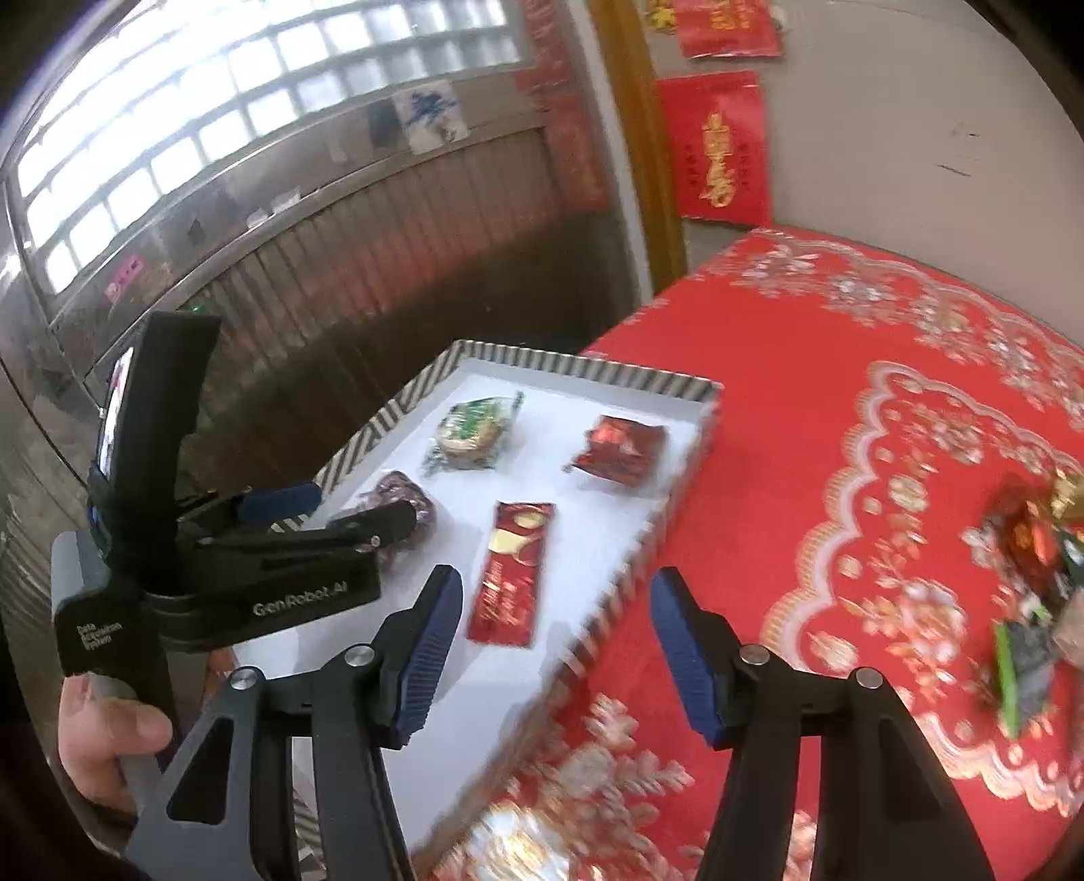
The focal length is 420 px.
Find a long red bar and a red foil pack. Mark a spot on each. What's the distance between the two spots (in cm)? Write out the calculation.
Long red bar: pixel (512, 570), depth: about 20.9 cm
Red foil pack: pixel (620, 448), depth: about 20.8 cm
Gap across the image: about 8.3 cm
Depth gap = 20.9 - 20.8 = 0.1 cm
Straight-line distance = sqrt(gap across the image^2 + depth gap^2) = sqrt(8.3^2 + 0.1^2) = 8.3 cm
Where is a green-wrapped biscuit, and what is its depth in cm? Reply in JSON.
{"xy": [471, 431], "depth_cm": 27.4}
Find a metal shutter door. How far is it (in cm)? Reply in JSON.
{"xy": [339, 272], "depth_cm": 35.8}
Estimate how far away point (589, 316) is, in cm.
65.4
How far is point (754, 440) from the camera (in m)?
0.241
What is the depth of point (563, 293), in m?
0.590
